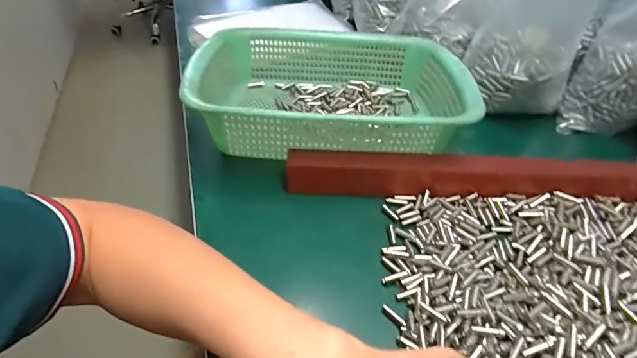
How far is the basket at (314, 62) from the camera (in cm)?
43.5
